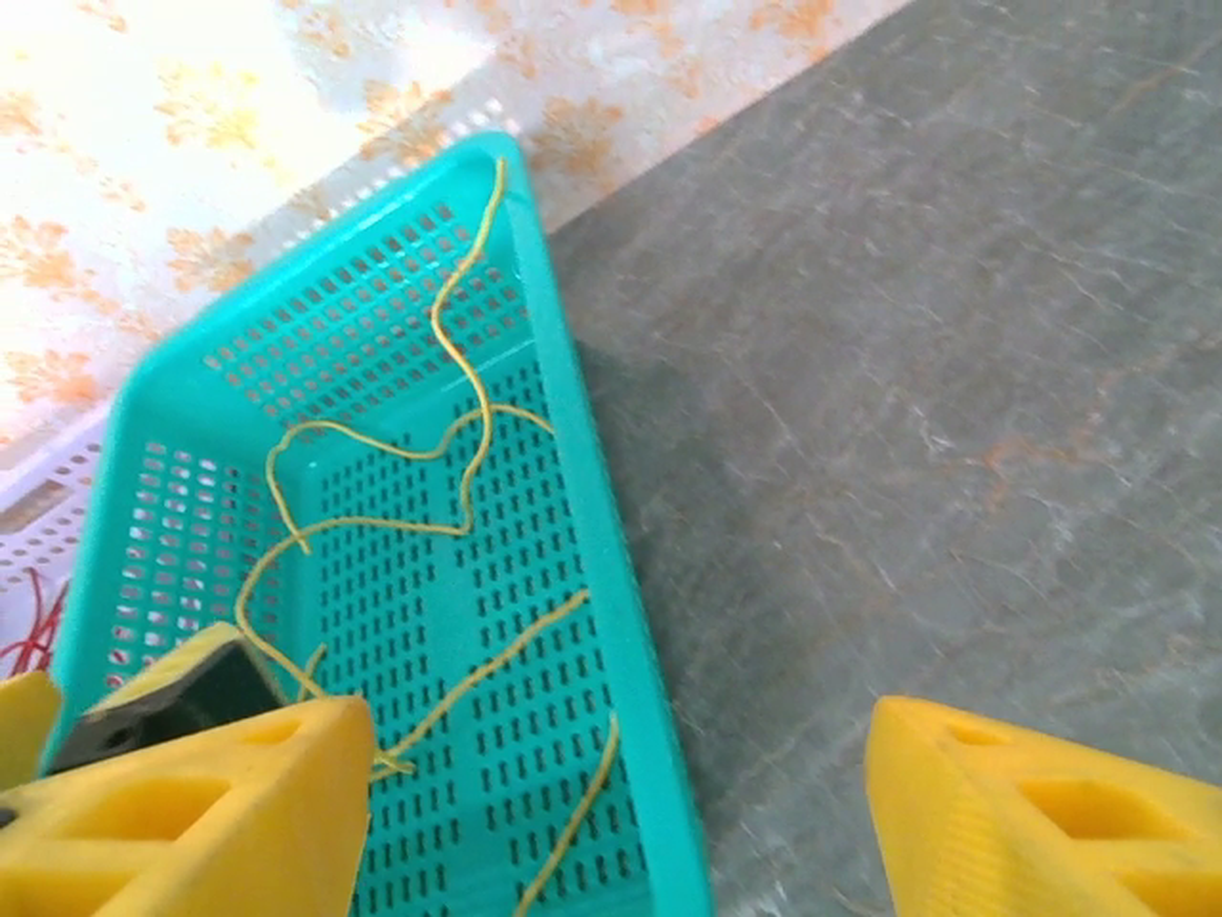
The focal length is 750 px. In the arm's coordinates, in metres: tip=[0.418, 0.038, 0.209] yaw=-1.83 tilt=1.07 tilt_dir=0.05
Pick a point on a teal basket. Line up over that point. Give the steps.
Teal basket: pixel (325, 335)
Spot straight below the gripper: (903, 829)
Offset right in the image ≈ -0.242 m
Offset up in the image ≈ 0.241 m
Image right, in the arm's axes = (cos(yaw), sin(yaw)) = (cos(-1.83), sin(-1.83)) = (-0.256, -0.967)
Image up, in the arm's axes = (-sin(yaw), cos(yaw)) = (0.967, -0.256)
Move = offset right * image right + offset up * image up = -0.242 * (-0.256, -0.967) + 0.241 * (0.967, -0.256) = (0.295, 0.172) m
Target = tip + move = (0.418, 0.038) + (0.295, 0.172) = (0.713, 0.210) m
Distance to move = sqrt(0.295^2 + 0.172^2) = 0.341 m
Lined up already (within 0.02 m)? 0.341 >= 0.02, so no
